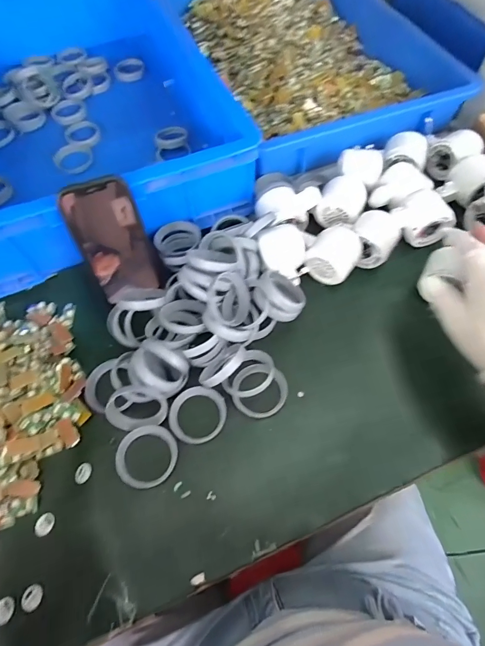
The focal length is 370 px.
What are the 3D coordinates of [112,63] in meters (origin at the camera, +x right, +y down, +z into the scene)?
(-0.263, -0.523, 0.750)

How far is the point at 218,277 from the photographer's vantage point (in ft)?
1.324

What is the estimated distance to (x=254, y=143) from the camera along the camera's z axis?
450 mm

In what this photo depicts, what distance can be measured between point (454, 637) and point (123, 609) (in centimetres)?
38.0

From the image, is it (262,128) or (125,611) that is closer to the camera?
(125,611)

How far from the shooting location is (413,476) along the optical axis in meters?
0.398

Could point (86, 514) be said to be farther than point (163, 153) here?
No

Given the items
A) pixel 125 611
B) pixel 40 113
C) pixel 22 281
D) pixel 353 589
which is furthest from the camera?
pixel 40 113

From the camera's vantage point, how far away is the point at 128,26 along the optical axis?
0.798 m

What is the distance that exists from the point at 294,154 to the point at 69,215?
1.061 feet

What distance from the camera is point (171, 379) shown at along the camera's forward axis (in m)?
0.429

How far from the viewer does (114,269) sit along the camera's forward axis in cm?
45.5

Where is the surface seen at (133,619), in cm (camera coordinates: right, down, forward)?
(-9.2, 25.2, 31.6)

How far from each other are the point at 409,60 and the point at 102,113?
0.559 metres

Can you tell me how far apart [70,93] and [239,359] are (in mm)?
651

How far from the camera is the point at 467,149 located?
0.547m

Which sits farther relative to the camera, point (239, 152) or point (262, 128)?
point (262, 128)

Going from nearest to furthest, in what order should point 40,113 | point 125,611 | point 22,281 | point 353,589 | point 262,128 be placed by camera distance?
1. point 125,611
2. point 353,589
3. point 22,281
4. point 262,128
5. point 40,113

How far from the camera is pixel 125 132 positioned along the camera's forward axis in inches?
26.07

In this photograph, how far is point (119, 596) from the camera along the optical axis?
1.072 feet

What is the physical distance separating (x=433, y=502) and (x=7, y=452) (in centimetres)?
110.6

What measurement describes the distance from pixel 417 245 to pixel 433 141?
0.184 meters

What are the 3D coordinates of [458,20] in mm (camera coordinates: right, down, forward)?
(399, -558, 687)
